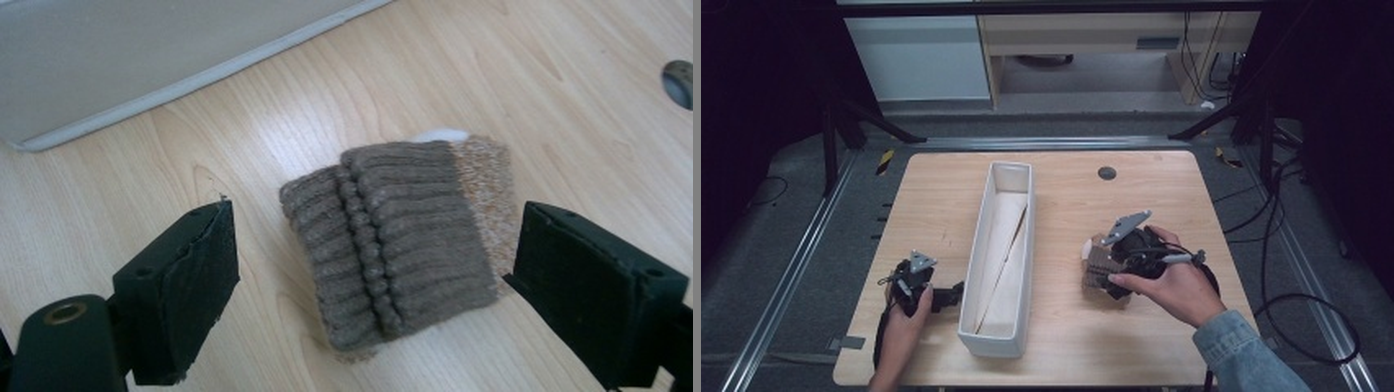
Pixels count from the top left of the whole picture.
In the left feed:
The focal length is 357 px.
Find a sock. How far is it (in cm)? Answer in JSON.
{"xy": [401, 245], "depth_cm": 14.7}
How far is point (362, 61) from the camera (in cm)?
26.8
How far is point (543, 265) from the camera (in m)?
0.087
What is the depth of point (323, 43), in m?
0.267
